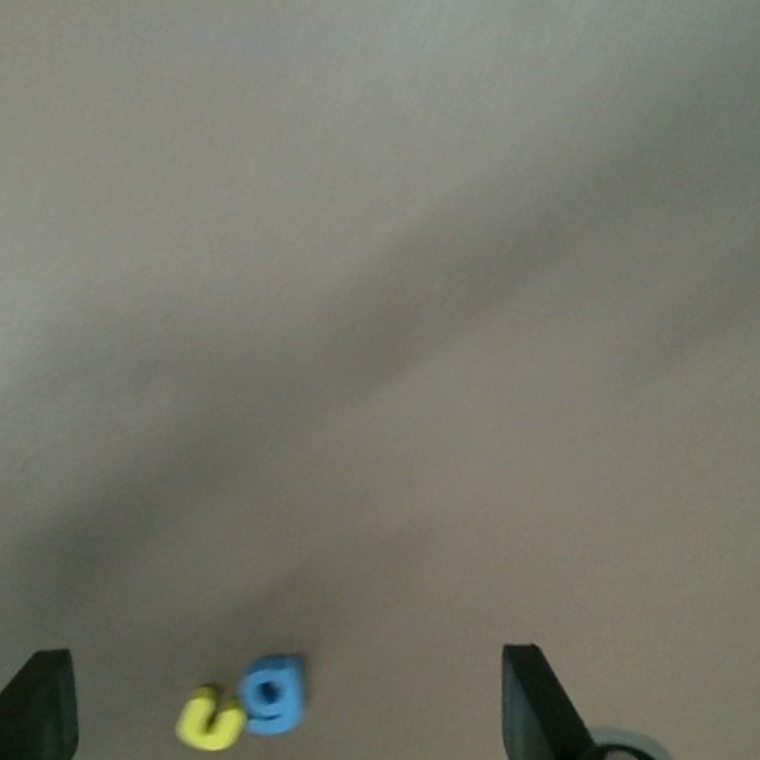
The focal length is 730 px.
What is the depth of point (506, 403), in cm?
27.5
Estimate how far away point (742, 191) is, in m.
0.254
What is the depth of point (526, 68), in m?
0.242
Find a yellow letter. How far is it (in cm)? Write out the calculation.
Position in the image: (210, 717)
Endpoints: (183, 706), (238, 738)
Apparent size = √((238 - 183)² + (738 - 706)²) = 64 px
Physical size ≈ 2.8 cm
Distance from the camera = focal length × physical size / apparent size = 730 × 2.8 / 64 = 31.9 cm
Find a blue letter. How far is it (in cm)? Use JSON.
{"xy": [274, 693], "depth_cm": 30.8}
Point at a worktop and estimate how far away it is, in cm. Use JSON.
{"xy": [334, 223], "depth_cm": 25.6}
